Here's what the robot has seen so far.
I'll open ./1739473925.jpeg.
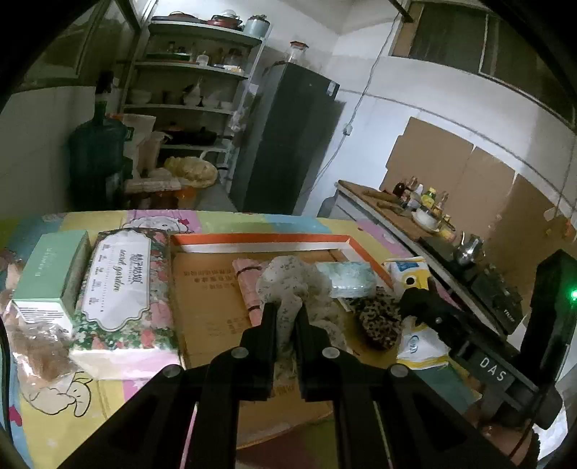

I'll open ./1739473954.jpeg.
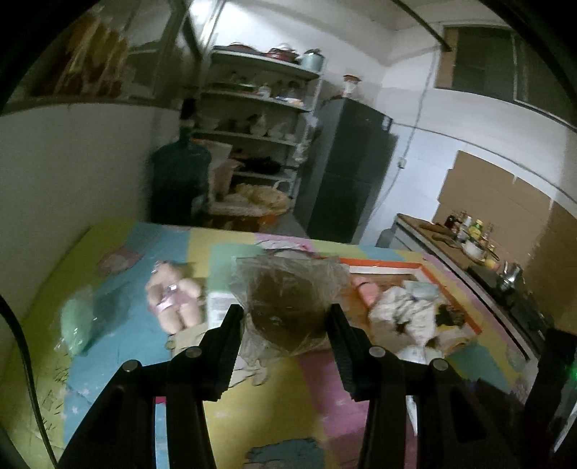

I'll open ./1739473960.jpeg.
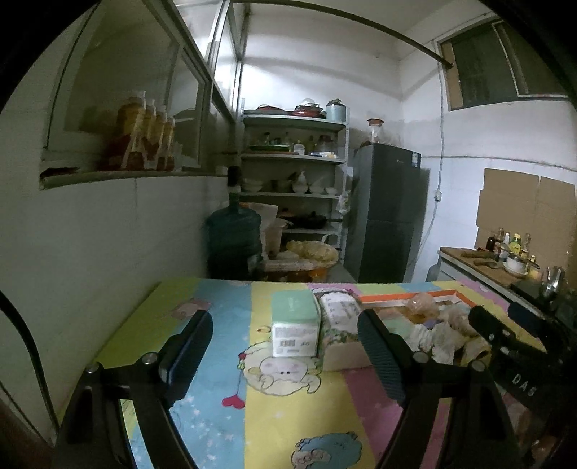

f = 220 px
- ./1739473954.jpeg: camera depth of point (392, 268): 430 millimeters
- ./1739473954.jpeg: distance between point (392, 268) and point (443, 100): 1973 millimeters
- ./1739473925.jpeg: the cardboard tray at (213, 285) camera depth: 239 millimeters
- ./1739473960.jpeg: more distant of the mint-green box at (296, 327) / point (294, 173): Point (294, 173)
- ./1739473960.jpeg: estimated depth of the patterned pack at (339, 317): 298 millimeters
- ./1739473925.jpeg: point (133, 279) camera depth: 141 millimeters
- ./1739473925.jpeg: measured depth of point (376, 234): 548 millimeters
